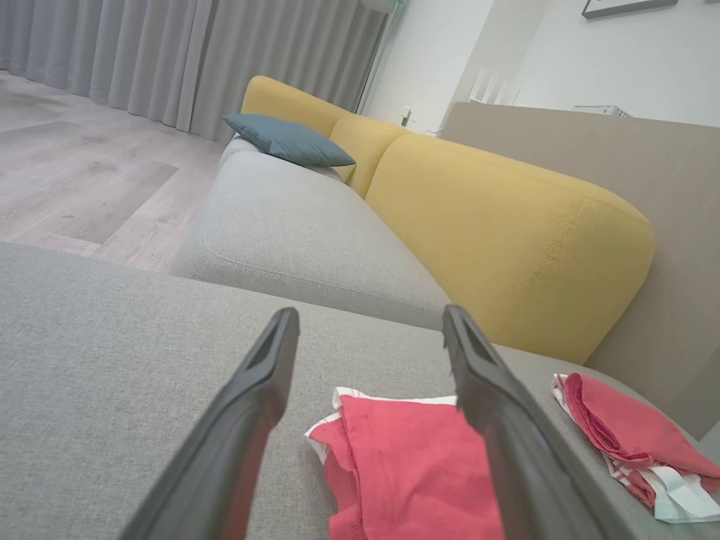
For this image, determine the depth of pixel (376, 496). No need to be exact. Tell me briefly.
Approximately 0.2 meters.
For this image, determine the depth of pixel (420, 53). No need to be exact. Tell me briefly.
Approximately 2.5 meters.
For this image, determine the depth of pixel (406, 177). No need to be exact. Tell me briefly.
Approximately 1.3 meters.
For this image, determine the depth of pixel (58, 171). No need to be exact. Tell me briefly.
Approximately 1.5 meters.
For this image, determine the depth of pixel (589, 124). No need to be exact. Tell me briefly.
Approximately 1.0 meters.
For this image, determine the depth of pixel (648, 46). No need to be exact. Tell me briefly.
Approximately 1.2 meters.
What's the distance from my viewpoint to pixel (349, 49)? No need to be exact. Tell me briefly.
About 3.5 meters from the camera.
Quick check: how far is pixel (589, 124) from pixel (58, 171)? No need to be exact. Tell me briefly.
Roughly 2.0 meters.
